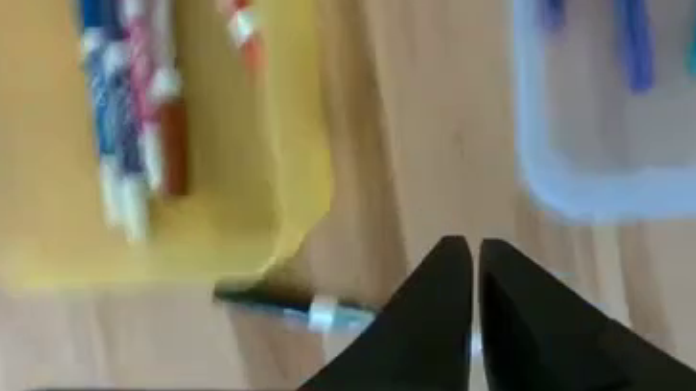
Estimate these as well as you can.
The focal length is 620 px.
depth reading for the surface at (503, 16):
10 inches
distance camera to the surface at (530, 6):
9 inches
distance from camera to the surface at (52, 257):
11 inches
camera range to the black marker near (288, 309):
11 inches
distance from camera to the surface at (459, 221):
10 inches
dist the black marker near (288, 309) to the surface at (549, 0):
7 inches
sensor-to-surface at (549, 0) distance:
9 inches
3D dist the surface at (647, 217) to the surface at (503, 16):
4 inches
